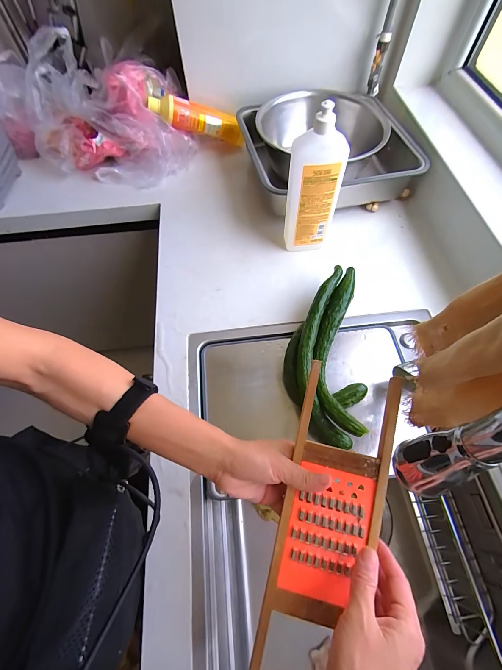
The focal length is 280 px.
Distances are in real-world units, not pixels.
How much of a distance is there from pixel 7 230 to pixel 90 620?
85.6cm

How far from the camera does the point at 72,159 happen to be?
761 millimetres

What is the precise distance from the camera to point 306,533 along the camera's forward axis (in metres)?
0.27

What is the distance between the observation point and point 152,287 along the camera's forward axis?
3.532 feet

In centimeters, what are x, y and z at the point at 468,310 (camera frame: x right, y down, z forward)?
(18.4, -1.9, 23.7)

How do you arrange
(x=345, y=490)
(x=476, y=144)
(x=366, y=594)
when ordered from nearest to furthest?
(x=366, y=594) → (x=345, y=490) → (x=476, y=144)

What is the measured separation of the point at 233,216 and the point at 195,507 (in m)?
0.63

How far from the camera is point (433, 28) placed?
67.0 cm

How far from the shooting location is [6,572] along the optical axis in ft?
0.78

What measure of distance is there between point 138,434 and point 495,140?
3.683 ft

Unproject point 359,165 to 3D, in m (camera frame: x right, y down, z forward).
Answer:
(0.244, -0.371, 0.661)

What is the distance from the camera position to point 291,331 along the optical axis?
1.744ft

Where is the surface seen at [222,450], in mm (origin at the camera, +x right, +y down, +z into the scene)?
(-28, 119, 280)

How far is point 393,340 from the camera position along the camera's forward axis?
20.72 inches

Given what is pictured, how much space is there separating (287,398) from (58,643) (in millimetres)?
367

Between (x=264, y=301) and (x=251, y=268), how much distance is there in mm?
96

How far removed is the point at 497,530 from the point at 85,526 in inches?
21.86

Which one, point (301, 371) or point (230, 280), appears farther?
point (230, 280)

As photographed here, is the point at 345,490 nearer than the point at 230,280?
Yes

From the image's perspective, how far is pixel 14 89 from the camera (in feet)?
2.32

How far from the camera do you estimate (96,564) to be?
0.873 ft

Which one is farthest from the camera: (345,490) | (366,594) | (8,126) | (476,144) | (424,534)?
(476,144)
